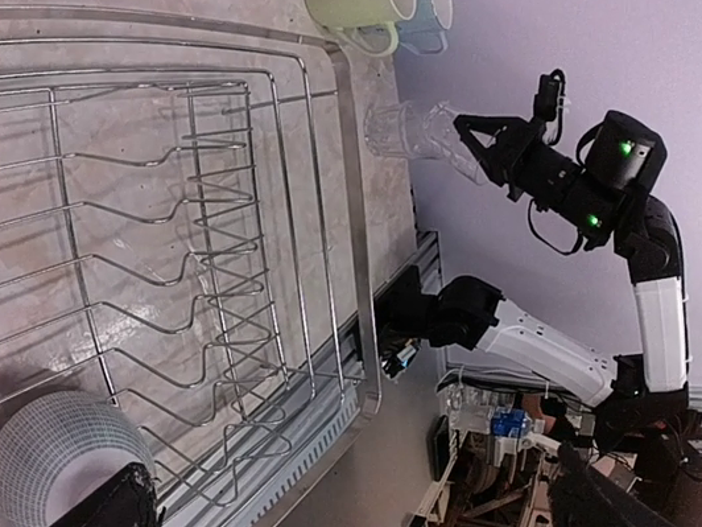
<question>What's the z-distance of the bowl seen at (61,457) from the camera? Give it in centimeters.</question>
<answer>19.1 cm</answer>
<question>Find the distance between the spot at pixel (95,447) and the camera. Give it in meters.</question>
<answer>0.208 m</answer>
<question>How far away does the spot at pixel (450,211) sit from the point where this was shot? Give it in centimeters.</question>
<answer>78.7 cm</answer>
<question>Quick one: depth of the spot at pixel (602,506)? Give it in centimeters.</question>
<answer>7.1 cm</answer>
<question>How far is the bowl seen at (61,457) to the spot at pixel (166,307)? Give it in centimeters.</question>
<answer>15.5 cm</answer>
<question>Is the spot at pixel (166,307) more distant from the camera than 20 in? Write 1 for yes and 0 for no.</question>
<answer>0</answer>
